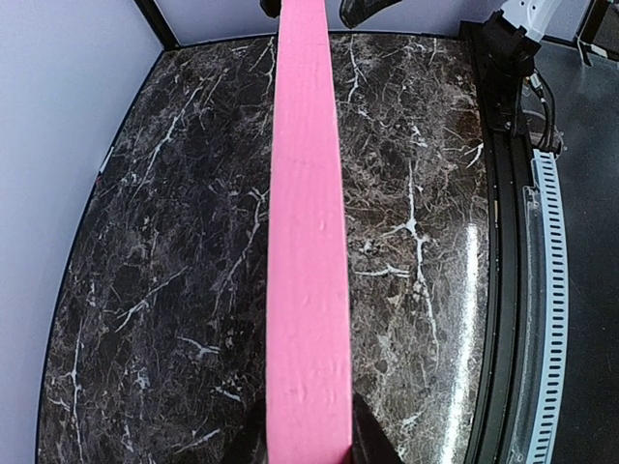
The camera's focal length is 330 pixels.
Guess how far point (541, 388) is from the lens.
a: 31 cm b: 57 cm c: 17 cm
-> a
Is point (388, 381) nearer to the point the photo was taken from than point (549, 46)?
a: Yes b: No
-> a
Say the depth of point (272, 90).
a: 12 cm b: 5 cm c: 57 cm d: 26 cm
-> c
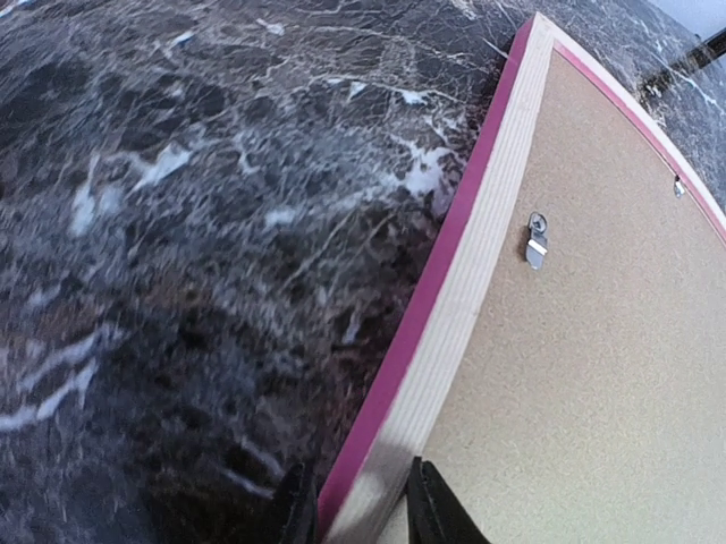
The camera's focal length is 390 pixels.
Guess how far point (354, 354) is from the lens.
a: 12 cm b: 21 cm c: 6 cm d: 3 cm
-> a
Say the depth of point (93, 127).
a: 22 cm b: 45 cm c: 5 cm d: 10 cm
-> d
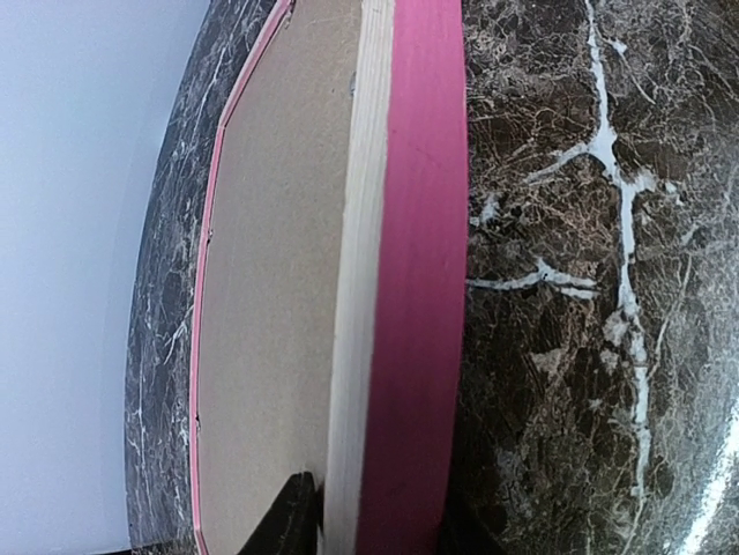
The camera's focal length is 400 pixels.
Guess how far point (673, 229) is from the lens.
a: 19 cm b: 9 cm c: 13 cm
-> c
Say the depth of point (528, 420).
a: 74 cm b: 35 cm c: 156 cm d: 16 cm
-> d
